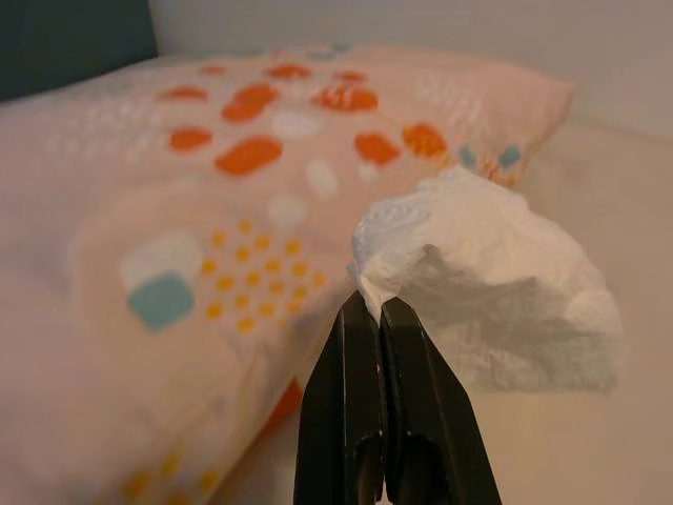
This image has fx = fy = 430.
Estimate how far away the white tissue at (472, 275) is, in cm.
13.0
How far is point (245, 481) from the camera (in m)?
0.195
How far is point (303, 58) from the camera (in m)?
0.343
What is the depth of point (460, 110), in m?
0.313
